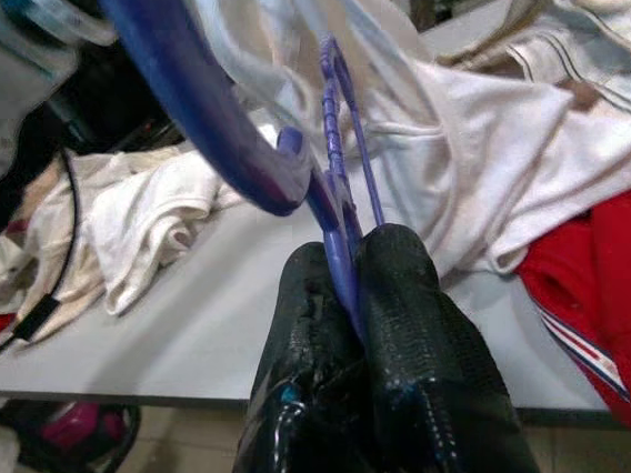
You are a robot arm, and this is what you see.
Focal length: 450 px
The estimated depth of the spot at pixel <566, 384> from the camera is 18.5 cm.
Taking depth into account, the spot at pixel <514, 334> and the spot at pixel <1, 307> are 52.9 cm apart.
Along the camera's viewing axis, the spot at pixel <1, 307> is 50.6 cm out.
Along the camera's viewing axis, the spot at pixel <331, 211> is 8.0 cm out.
